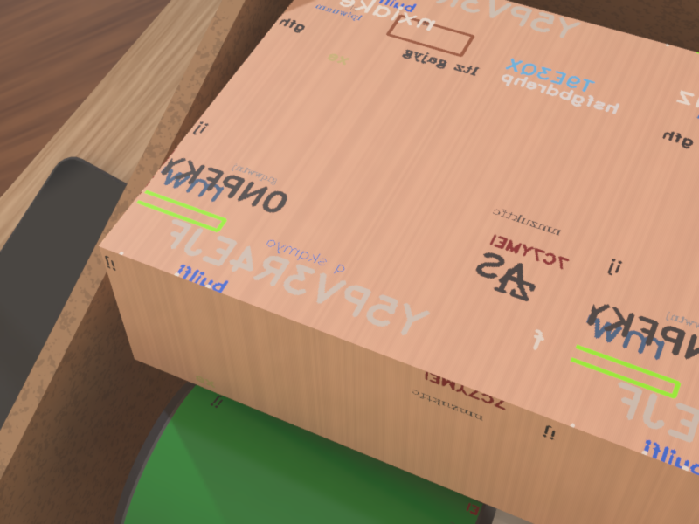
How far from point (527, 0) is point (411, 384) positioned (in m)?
0.259

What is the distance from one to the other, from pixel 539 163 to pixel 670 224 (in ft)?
0.143

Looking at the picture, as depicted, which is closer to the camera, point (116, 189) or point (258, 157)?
point (258, 157)

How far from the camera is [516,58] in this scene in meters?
0.360

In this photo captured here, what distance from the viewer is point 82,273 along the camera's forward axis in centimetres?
35.5

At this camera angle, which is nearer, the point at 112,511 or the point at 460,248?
the point at 460,248

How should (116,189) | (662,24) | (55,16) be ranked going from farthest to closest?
(55,16)
(116,189)
(662,24)

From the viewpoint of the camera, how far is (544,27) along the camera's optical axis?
37.0cm

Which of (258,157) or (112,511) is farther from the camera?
(112,511)

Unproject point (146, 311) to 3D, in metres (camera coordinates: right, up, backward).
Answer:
(-0.062, -0.015, -0.329)

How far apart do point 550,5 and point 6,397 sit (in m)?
0.315

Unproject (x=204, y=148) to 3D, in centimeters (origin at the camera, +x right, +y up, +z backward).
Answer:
(-4.6, 3.6, -33.6)

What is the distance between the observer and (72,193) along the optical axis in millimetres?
537

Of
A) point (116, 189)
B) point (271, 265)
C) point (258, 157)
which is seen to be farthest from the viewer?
point (116, 189)

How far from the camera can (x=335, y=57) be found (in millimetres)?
362

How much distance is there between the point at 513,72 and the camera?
1.167 feet

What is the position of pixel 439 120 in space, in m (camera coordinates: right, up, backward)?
(0.029, 0.045, -0.342)

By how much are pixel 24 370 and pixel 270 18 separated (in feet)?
0.735

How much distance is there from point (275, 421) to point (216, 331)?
44 mm

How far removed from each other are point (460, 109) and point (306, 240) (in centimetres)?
7.3

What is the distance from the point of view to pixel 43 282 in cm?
52.7

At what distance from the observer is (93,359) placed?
0.373 metres

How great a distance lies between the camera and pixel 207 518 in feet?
1.082
